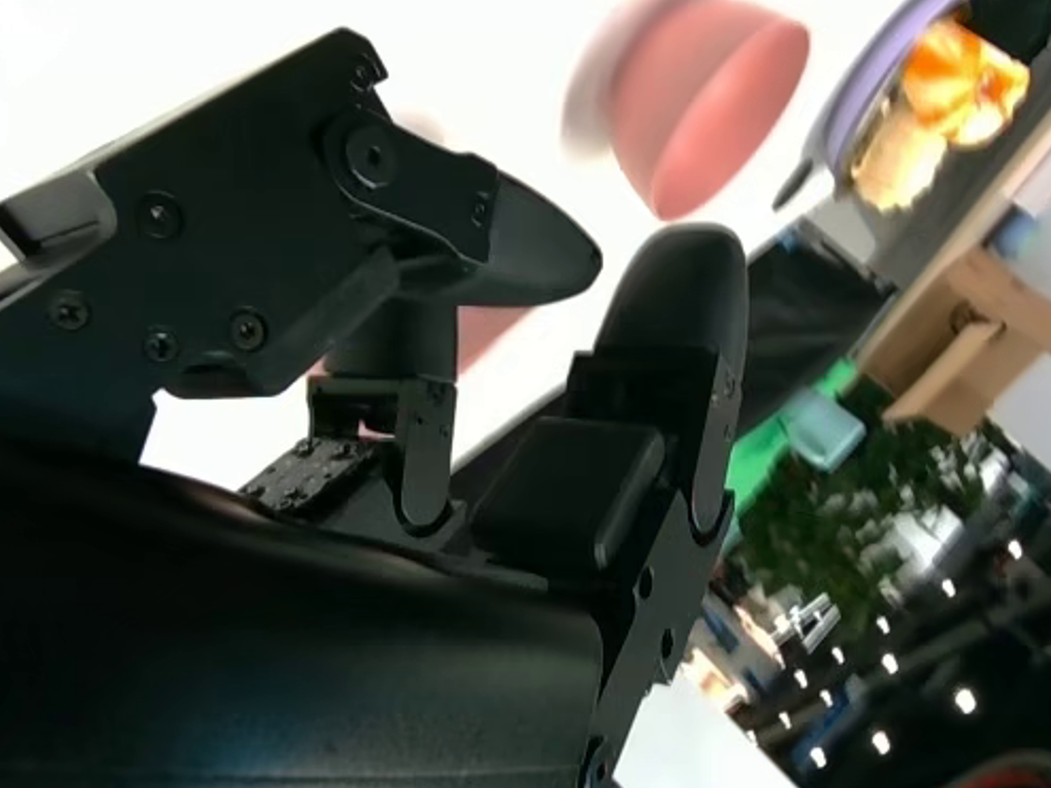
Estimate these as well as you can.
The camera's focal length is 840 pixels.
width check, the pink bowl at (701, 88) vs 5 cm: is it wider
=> Yes.
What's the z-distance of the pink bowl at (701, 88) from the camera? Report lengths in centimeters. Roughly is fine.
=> 37 cm from the camera.
